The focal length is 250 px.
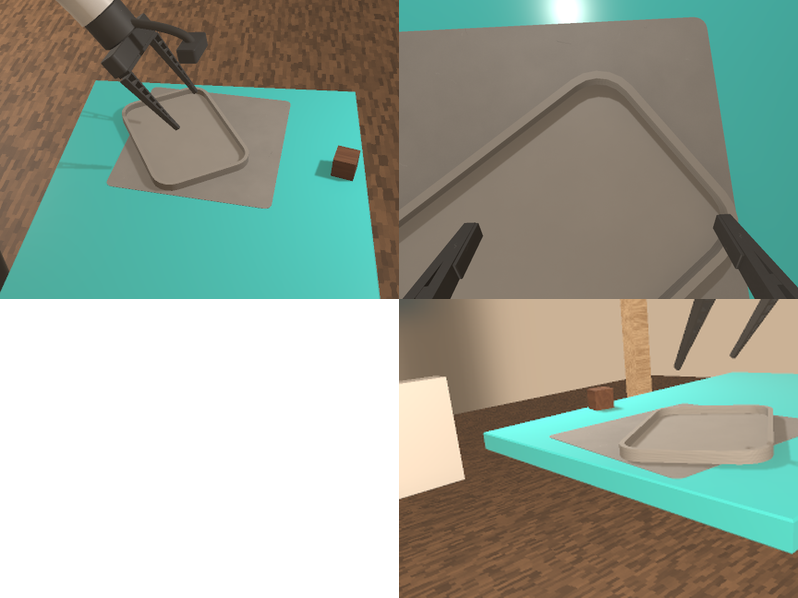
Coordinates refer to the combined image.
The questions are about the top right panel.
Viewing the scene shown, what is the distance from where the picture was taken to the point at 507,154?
0.625 ft

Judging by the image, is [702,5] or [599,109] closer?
[599,109]

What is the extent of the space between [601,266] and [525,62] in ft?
0.567

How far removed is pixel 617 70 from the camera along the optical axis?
0.679 ft

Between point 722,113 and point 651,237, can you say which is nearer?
point 651,237

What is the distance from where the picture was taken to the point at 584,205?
18.6cm

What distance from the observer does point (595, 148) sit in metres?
0.193

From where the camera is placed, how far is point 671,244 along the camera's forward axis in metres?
0.184

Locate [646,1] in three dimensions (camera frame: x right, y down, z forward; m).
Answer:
(0.042, -0.132, 0.218)

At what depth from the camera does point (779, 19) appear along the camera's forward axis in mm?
220

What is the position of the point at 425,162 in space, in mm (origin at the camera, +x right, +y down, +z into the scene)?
(-135, 10, 191)

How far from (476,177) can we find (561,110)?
0.083m

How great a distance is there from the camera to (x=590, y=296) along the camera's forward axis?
0.177 meters

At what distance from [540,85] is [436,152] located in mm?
97

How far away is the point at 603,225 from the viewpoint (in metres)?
0.185

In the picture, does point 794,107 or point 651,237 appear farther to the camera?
point 794,107

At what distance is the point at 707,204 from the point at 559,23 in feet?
0.634
